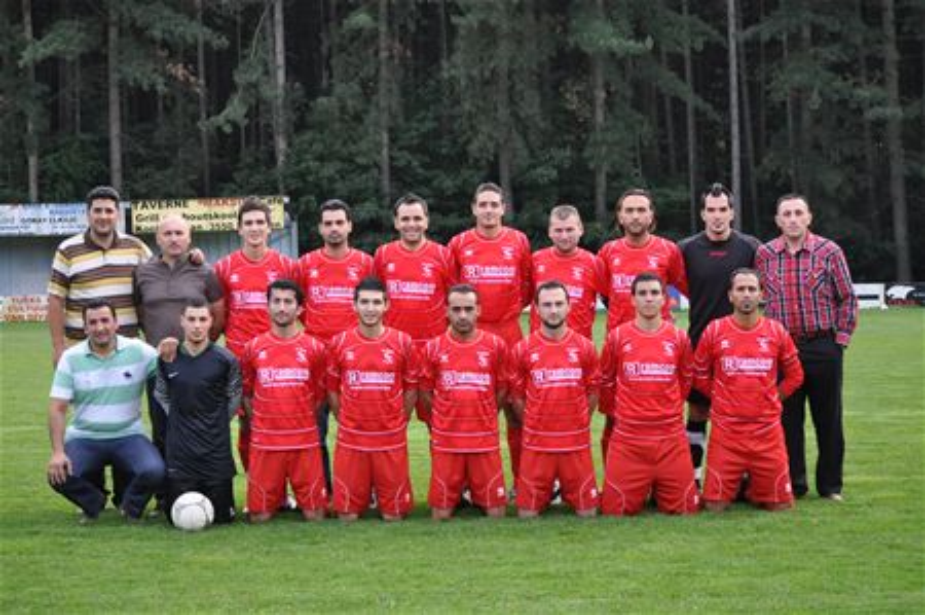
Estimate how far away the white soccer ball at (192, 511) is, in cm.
932.0
